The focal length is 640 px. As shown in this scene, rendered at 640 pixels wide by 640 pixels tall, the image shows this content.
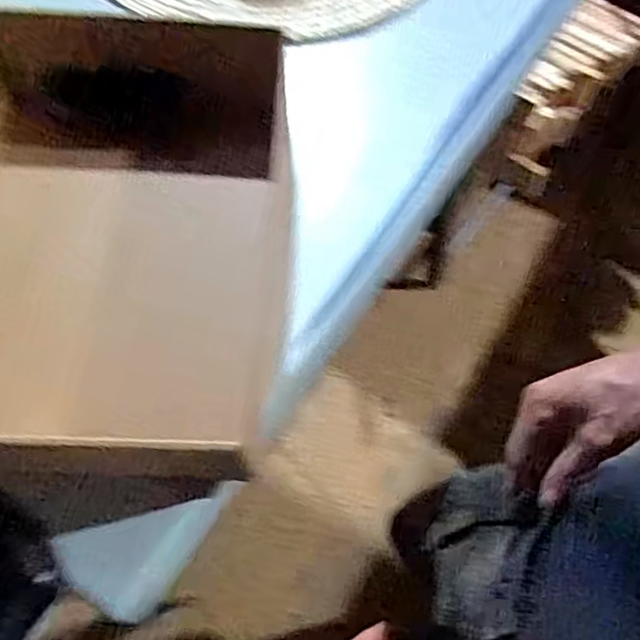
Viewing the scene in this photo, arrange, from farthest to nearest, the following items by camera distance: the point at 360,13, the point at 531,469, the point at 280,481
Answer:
1. the point at 280,481
2. the point at 360,13
3. the point at 531,469

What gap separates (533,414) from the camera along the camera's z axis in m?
0.438

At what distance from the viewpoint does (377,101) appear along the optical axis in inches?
28.23

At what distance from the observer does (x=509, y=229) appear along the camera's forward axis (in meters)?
1.625

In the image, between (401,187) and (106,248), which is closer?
(106,248)

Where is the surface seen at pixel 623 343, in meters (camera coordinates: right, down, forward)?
(0.748, 0.063, 1.516)

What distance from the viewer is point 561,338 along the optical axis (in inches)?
61.88

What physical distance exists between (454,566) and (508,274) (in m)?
1.192

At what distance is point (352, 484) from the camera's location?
136.9 cm

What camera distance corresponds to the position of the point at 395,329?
151.6 cm

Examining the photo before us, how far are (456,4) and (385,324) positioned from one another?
2.947 feet

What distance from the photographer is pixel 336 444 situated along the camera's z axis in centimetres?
139.6

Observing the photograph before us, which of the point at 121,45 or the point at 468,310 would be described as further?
the point at 468,310

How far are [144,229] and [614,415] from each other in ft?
1.411

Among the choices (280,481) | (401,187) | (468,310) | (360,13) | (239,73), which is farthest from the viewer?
(468,310)

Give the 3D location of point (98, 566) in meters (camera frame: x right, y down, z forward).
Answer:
(-0.148, 0.169, 0.432)

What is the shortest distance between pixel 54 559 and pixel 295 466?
954mm

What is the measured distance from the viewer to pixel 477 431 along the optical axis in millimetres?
1447

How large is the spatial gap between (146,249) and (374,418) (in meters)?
0.904

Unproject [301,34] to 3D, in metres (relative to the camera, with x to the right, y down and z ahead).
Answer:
(-0.014, -0.277, 0.659)

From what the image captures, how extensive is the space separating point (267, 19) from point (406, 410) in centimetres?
96.7

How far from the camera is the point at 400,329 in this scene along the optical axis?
4.991ft

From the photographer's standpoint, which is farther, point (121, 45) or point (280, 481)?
point (280, 481)
